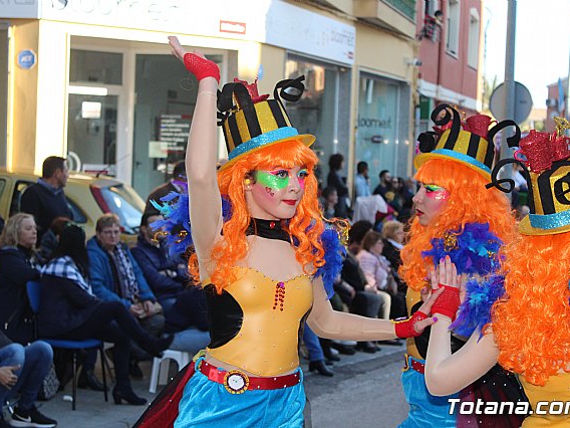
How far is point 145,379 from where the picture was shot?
8.25 m

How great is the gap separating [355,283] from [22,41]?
17.2ft

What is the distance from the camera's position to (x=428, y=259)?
446 centimetres

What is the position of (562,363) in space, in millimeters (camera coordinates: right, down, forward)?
(884, 475, 2931)

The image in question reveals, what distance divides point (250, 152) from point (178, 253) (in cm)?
55

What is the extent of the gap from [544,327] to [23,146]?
9.67 metres

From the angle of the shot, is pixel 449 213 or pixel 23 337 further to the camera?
pixel 23 337

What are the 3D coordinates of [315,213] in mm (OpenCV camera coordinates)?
(131, -2, 3935)

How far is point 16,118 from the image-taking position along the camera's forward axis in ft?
38.2

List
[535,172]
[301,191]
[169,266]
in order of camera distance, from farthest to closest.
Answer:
[169,266] > [301,191] > [535,172]

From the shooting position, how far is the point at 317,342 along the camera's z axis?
8800 mm

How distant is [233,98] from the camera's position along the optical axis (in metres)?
3.81

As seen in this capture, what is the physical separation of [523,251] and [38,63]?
31.3 ft

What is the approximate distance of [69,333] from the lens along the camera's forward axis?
23.2 ft

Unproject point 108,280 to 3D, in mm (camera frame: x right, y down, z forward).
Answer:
(-1493, 566, 7774)

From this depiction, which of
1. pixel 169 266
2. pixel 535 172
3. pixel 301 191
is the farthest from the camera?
pixel 169 266

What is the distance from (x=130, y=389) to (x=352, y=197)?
9953 millimetres

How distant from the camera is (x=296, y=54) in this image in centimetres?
1492

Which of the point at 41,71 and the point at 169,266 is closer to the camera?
the point at 169,266

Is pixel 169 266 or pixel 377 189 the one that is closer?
pixel 169 266

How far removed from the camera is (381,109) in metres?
19.8

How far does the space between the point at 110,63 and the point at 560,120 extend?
1065 centimetres

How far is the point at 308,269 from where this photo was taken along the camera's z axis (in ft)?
12.5
